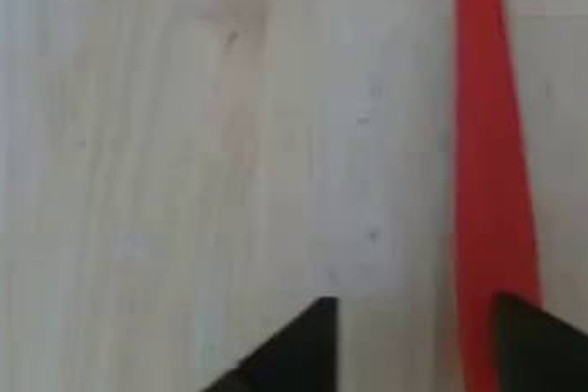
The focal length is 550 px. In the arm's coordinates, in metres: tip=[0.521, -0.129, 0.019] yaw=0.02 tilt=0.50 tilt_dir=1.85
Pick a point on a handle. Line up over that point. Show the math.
Handle: pixel (494, 230)
Spot straight below the gripper: (415, 311)
Gap right in the image: about 0.017 m
Gap up in the image: about 0.018 m
Image right, in the arm's axes = (cos(yaw), sin(yaw)) = (cos(0.02), sin(0.02)) = (1.000, 0.020)
Image up, in the arm's axes = (-sin(yaw), cos(yaw)) = (-0.020, 1.000)
Move = gap right * image right + gap up * image up = 0.017 * (1.000, 0.020) + 0.018 * (-0.020, 1.000) = (0.017, 0.018) m
Target = tip + move = (0.521, -0.129) + (0.017, 0.018) = (0.538, -0.111) m
Distance to move = sqrt(0.017^2 + 0.018^2) = 0.025 m
Lined up to begin with (within 0.02 m)? 0.025 >= 0.02, so no
